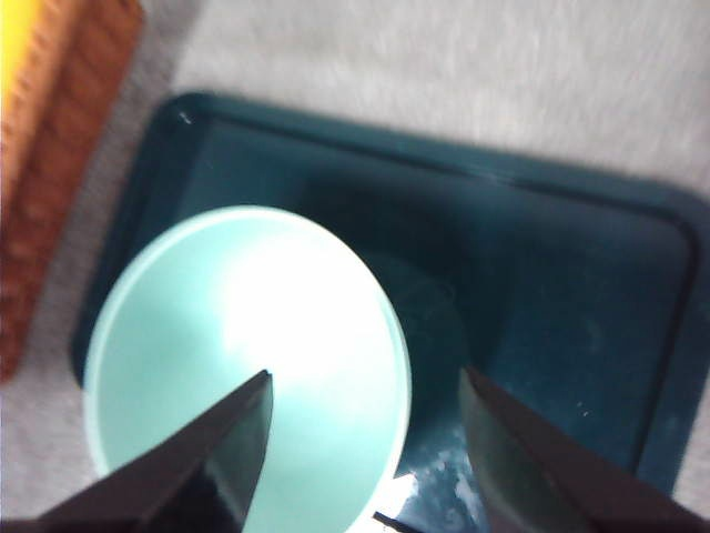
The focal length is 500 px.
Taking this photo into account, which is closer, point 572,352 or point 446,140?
point 572,352

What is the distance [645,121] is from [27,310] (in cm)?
31.0

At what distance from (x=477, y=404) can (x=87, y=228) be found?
0.251m

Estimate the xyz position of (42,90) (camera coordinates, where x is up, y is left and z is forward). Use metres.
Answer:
(0.077, 0.142, 0.222)

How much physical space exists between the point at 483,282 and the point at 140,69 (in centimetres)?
22.2

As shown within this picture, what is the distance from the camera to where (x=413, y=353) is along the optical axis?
0.205 m

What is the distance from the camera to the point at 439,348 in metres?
0.201

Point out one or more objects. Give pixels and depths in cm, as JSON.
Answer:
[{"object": "bowl", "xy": [245, 355], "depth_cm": 22.2}, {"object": "dark tray", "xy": [555, 279], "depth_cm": 19.1}]

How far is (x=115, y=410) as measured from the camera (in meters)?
0.187

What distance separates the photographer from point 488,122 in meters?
0.210

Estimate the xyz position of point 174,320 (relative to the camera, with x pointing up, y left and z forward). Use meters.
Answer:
(-0.023, 0.077, 0.205)

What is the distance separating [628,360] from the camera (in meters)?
0.179

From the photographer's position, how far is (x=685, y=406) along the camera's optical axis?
171mm

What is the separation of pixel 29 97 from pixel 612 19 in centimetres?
24.7

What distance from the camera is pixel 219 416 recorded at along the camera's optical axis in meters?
0.096

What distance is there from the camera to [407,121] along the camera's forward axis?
0.728 ft

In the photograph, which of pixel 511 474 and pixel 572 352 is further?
pixel 572 352
